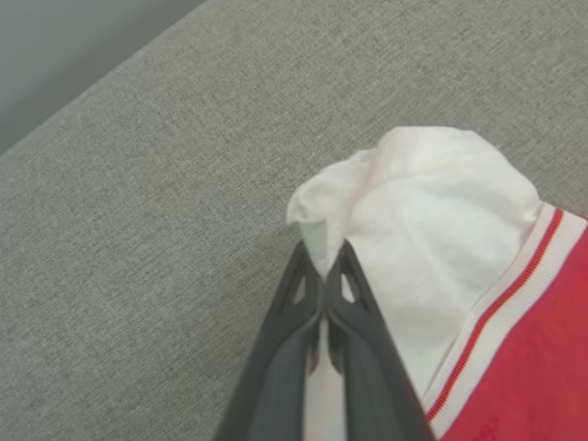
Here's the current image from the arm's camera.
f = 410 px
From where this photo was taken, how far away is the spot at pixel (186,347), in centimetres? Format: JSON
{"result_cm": 17.3}
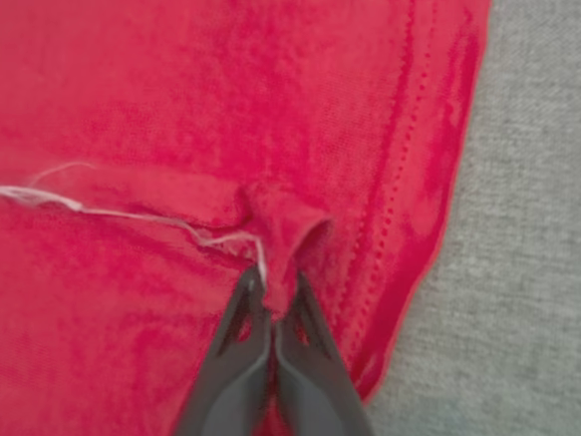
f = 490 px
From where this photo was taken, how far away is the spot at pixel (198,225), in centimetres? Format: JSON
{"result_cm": 10.5}
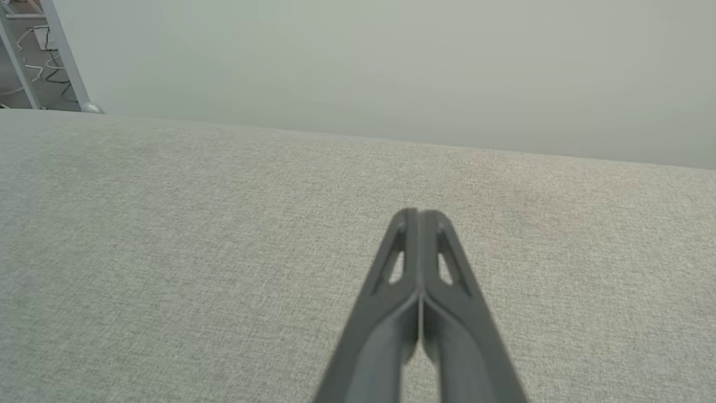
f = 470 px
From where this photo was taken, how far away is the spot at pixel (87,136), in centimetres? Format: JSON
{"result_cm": 49.1}
